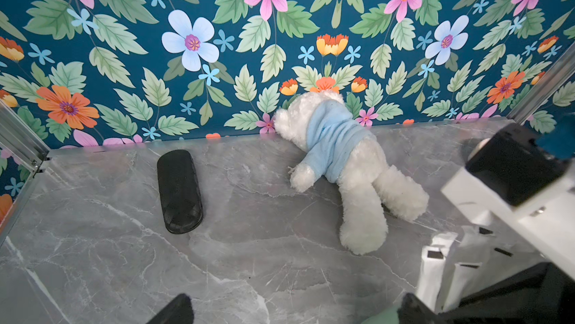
Question: How far am I from the plush bear at 336,154, measured at the fingertips in cm?
Answer: 30

